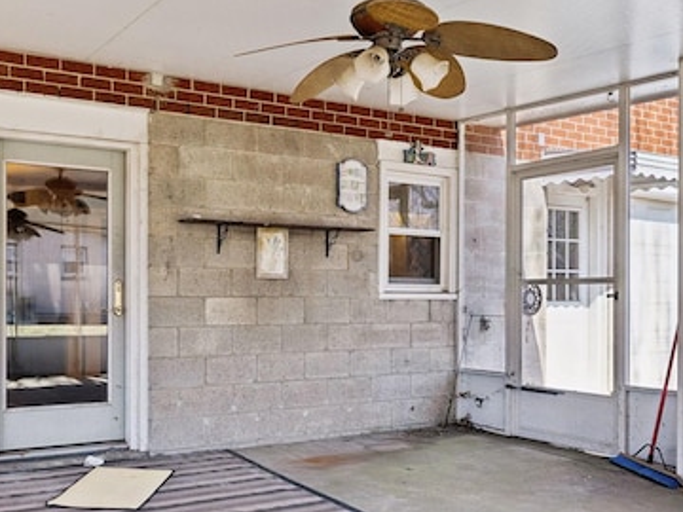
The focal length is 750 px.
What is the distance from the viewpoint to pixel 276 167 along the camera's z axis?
5.79 metres

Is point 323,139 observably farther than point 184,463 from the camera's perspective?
Yes

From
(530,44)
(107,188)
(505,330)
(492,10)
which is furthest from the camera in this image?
(505,330)

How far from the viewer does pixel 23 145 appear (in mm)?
4872

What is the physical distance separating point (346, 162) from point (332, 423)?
2.11 metres

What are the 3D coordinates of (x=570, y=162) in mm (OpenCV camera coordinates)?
(1736, -708, 6061)

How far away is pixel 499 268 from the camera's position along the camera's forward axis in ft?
21.9

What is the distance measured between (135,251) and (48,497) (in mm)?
1831

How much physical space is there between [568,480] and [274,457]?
1939 mm

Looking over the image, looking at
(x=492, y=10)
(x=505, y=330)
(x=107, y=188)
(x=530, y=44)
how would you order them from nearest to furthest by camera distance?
(x=530, y=44)
(x=492, y=10)
(x=107, y=188)
(x=505, y=330)

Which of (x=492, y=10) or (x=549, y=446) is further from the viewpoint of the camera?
(x=549, y=446)

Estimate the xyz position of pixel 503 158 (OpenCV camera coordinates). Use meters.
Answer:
(1.40, -0.84, 6.85)

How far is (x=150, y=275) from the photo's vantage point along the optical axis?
16.9 feet

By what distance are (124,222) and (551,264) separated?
3.32 m

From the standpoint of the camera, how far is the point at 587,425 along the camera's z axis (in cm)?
575

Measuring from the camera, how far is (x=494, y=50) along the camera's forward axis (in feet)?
11.2

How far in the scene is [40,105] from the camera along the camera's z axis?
4831 millimetres

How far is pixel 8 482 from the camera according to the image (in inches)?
165

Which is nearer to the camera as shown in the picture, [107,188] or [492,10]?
[492,10]

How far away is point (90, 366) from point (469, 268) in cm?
342

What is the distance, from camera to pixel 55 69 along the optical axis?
492 centimetres

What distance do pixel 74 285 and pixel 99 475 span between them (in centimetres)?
134

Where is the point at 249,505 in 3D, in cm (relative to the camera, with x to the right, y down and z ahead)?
(-51, 138, 402)
